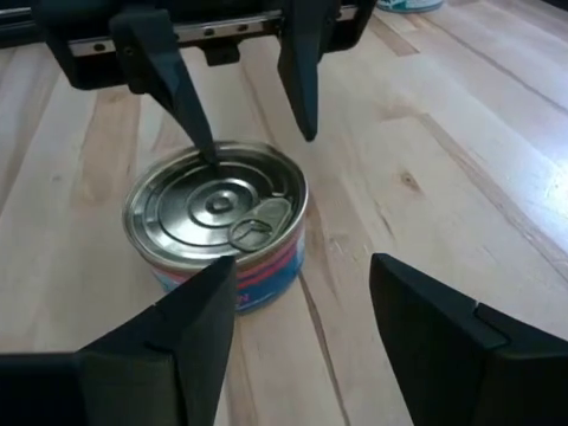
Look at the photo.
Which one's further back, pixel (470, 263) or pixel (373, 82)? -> pixel (373, 82)
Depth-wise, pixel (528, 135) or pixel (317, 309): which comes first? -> pixel (317, 309)
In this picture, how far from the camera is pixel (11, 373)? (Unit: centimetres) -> 3.4cm
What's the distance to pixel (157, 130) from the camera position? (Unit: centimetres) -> 30.2cm
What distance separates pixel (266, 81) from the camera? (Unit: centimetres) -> 34.8cm
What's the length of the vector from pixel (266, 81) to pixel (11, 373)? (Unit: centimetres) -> 34.2cm
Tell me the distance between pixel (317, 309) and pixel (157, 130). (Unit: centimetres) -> 20.0cm
